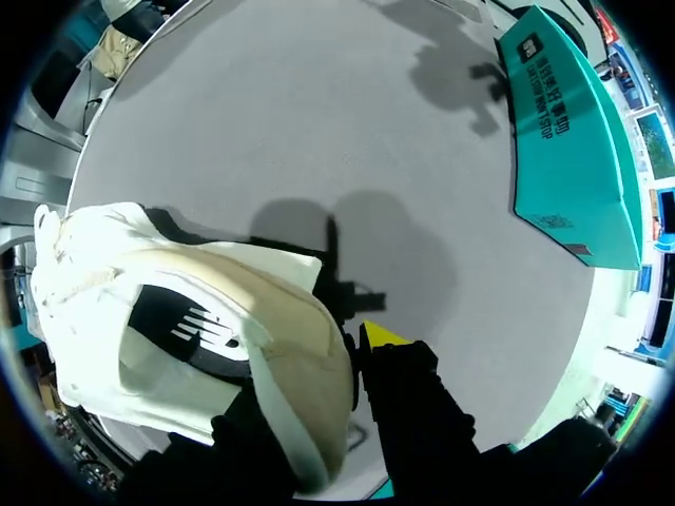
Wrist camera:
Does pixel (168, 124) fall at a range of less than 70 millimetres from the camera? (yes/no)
no
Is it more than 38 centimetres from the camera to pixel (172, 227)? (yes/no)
no
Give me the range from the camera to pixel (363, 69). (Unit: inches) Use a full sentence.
The camera is separated from pixel (363, 69) by 7.1 inches.
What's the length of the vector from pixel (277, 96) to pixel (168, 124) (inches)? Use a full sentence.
The direct distance between pixel (277, 96) and pixel (168, 124) works out to 5.1 inches.
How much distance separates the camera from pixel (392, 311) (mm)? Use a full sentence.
Seen from the camera, pixel (392, 311) lies at a depth of 183 millimetres.
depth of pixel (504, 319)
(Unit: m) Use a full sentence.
The range from the camera to pixel (504, 319) is 0.196 metres.
